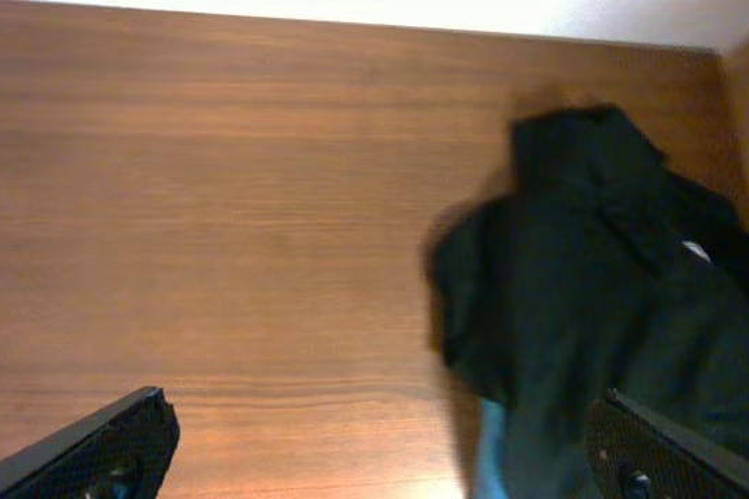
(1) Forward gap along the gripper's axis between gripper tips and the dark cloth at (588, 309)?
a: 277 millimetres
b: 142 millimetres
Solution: a
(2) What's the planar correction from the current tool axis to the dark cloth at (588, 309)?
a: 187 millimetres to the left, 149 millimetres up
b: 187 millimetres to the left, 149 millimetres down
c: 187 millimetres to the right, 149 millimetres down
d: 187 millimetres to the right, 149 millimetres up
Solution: c
